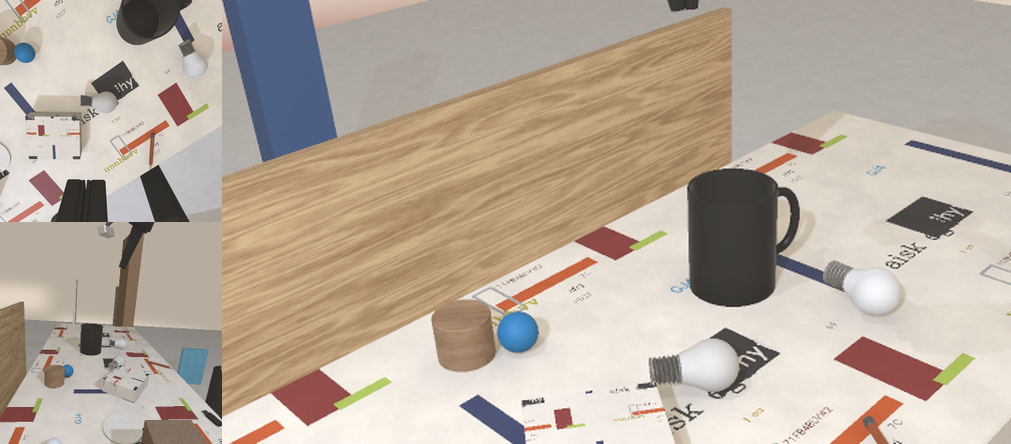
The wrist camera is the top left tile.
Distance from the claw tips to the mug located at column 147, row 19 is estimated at 0.387 m.
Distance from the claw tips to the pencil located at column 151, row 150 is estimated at 0.384 m.
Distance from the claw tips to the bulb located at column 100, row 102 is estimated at 0.301 m.
